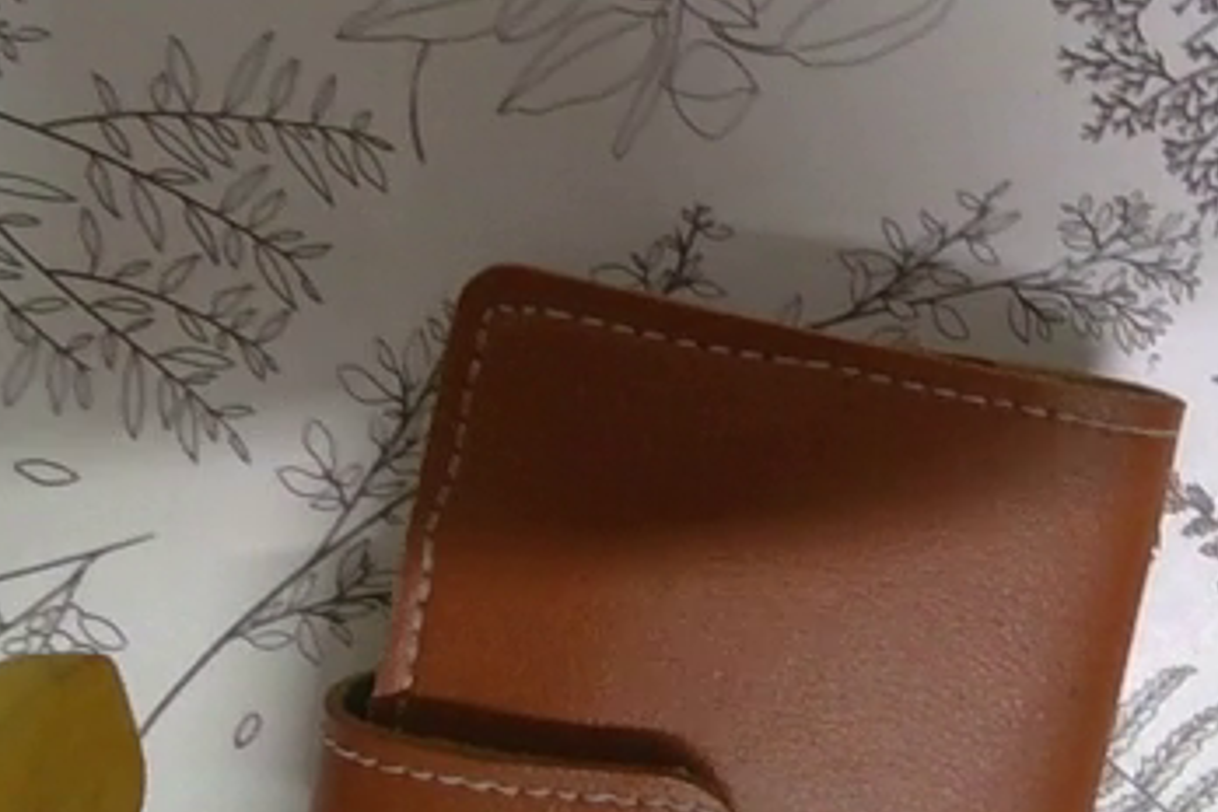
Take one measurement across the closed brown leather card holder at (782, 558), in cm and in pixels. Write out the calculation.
Real size ≈ 7.3 cm
Edge pixels: (391, 652), (1096, 787)
Apparent size = sqrt((1096 - 391)^2 + (787 - 652)^2) = 718 px
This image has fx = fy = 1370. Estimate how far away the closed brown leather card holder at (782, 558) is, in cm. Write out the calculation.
Depth = focal length * real size / apparent size = 1370 * 7.3 / 718 = 13.9 cm
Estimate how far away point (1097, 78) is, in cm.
14.9
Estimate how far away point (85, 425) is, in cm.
13.7
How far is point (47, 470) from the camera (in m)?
0.14
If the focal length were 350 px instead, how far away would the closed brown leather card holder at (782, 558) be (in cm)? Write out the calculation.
Depth = focal length * real size / apparent size = 350 * 7.3 / 718 = 3.6 cm
